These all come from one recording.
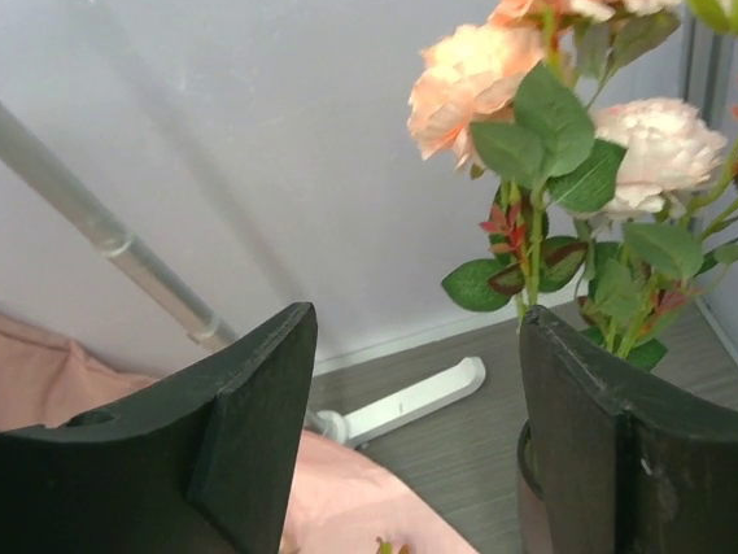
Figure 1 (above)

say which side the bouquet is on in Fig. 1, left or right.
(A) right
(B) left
(A) right
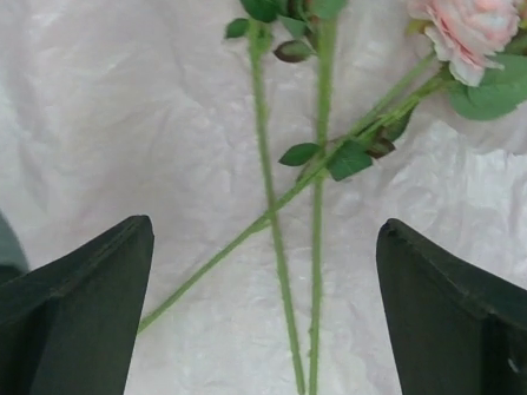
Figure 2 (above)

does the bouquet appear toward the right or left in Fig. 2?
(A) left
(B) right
(B) right
